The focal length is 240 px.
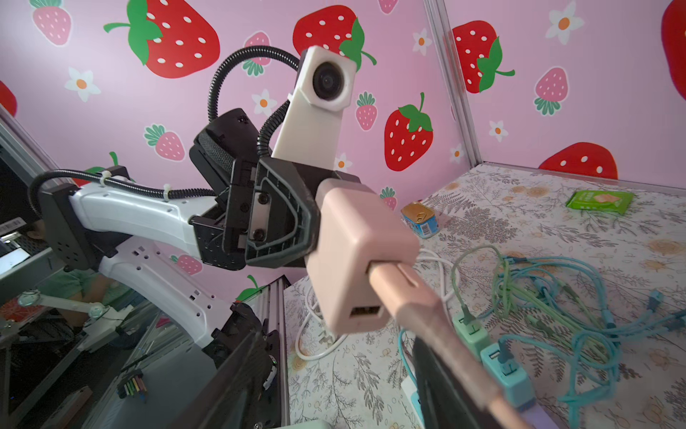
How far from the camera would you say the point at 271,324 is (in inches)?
23.66

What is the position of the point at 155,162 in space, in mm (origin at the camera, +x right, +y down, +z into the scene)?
(-462, -110, 605)

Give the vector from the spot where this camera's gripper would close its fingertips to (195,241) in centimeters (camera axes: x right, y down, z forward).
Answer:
(-16.5, -1.5, 18.4)

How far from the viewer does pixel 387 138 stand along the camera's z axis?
73.3 cm

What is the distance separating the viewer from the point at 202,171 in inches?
9.98

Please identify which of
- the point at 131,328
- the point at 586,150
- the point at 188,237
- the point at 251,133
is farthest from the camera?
the point at 131,328

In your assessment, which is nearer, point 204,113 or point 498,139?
point 204,113

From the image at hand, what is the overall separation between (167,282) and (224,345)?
0.423 ft

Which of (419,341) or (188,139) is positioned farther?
(188,139)

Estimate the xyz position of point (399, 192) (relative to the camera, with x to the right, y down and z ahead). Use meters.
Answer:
(0.201, -0.051, 0.791)

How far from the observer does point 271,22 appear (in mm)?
586

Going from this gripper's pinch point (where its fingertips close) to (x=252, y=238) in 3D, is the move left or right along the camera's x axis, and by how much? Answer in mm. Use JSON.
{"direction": "left", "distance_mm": 53}

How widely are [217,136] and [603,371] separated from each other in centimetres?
46.5

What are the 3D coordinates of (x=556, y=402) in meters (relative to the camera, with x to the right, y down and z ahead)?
(0.237, 0.197, 0.261)

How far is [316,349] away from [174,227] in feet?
1.114

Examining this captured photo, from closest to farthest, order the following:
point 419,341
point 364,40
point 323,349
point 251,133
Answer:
point 419,341, point 251,133, point 323,349, point 364,40

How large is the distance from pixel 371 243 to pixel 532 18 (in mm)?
674

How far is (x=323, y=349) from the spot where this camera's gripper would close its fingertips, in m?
0.424

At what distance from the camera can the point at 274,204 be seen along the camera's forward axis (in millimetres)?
153

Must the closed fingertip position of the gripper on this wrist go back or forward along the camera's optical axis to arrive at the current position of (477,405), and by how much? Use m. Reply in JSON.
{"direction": "back", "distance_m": 0.044}

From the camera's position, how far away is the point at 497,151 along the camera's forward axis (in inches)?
28.46

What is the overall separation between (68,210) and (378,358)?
1.567ft

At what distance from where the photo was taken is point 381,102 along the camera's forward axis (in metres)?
0.700

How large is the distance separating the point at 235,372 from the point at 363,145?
0.694 metres

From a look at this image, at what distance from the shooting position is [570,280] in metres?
0.356

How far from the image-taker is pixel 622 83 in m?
0.415
